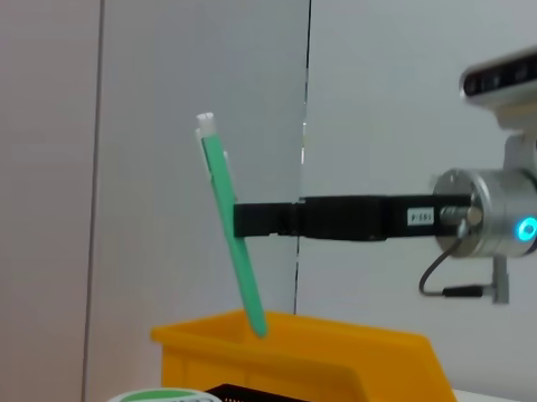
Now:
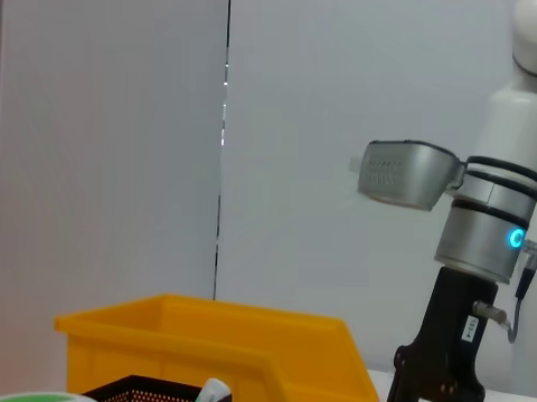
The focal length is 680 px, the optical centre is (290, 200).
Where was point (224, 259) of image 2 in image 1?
[303, 275]
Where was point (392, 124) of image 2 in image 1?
[472, 140]
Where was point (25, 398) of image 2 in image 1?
[154, 392]
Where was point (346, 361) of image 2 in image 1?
[429, 377]
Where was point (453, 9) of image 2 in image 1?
[534, 24]
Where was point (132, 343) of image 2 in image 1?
[222, 353]
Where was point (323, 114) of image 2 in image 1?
[402, 131]
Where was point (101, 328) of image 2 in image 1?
[193, 339]
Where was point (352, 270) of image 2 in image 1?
[433, 287]
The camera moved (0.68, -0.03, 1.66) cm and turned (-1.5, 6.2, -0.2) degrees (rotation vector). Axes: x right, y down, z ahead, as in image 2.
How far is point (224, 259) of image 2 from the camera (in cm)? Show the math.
In image 1: (303, 275)
Lens distortion: small
With the camera's turn undone = (303, 275) rotated by (1.5, -6.2, 0.2) degrees = (229, 257)
Shift in x = 229 - 224 = 5 px, too small to triangulate
Depth by eye ~ 97.1 cm
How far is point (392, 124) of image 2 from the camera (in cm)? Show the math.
In image 1: (472, 140)
Lens distortion: small
With the camera's turn undone = (472, 140) rotated by (1.5, -6.2, 0.2) degrees = (396, 124)
Shift in x = 396 - 392 = 4 px, too small to triangulate
Depth by eye ~ 89.8 cm
